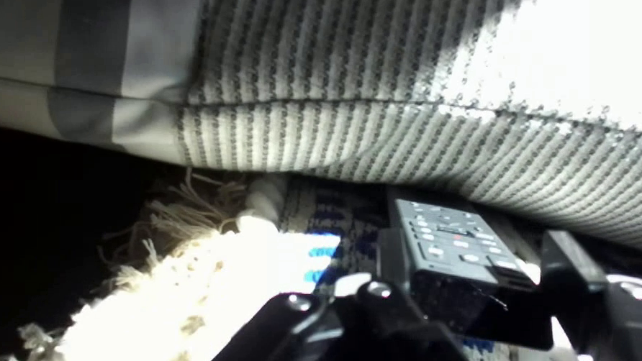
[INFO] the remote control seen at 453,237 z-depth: 193 millimeters.
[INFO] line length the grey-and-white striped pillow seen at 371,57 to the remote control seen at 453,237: 78 millimeters.
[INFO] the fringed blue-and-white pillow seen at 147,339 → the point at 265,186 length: 108 millimeters.
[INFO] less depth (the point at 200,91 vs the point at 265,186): The point at 200,91.
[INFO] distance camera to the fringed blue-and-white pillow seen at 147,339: 209 millimeters.
